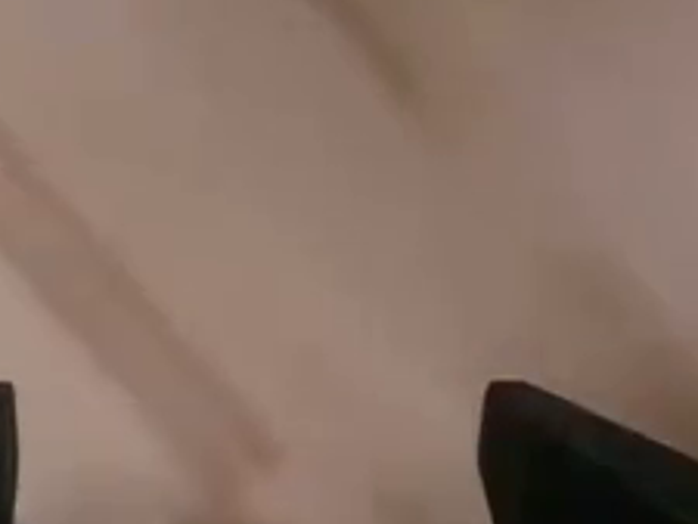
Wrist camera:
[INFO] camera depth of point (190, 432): 26.5 cm
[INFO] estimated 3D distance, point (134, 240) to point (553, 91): 10.1 cm
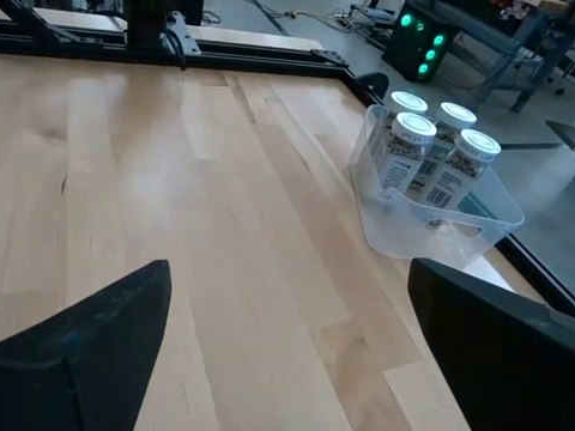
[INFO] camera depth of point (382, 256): 42.8 cm
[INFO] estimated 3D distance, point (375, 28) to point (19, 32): 414.9 cm
